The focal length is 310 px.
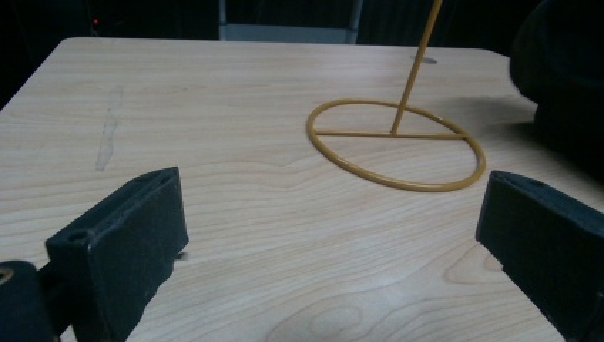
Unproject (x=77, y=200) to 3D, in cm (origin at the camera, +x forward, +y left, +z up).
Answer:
(17.9, 13.1, -1.7)

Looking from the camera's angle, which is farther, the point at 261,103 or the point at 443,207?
the point at 261,103

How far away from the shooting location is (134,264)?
6.6cm

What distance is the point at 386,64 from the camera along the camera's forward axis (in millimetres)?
496

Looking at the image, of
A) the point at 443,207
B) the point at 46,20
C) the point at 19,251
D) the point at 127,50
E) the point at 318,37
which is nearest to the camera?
the point at 19,251

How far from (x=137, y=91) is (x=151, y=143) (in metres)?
0.105

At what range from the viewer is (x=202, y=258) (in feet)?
0.512

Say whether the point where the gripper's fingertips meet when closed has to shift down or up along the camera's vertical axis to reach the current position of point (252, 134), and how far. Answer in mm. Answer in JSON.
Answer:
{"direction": "up", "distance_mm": 39}

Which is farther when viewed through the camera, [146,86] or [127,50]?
[127,50]

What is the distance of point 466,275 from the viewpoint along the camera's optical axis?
0.545ft

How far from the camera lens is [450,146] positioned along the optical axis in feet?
0.945

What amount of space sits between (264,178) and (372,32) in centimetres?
238.8

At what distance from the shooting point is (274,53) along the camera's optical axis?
47.9 centimetres

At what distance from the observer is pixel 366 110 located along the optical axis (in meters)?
0.335

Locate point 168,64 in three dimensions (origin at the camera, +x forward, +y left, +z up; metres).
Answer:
(0.383, 0.166, 0.132)

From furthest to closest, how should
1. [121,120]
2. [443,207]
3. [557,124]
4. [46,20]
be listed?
[46,20]
[557,124]
[121,120]
[443,207]

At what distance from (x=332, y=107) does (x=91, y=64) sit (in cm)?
28.4

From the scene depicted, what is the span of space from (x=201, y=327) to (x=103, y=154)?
0.154m

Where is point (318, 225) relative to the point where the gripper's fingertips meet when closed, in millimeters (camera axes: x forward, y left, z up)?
(71, 0, -25)

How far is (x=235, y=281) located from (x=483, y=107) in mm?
378

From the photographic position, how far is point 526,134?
0.333m

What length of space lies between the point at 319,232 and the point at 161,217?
116 mm

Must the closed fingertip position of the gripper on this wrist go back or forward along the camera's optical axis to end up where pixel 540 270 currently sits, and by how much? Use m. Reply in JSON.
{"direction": "back", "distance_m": 0.042}

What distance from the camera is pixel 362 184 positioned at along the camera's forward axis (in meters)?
0.223

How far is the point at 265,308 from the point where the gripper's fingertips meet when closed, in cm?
6.5

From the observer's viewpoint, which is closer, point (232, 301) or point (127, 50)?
point (232, 301)

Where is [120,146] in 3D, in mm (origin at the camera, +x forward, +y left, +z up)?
(228, 135, 19)
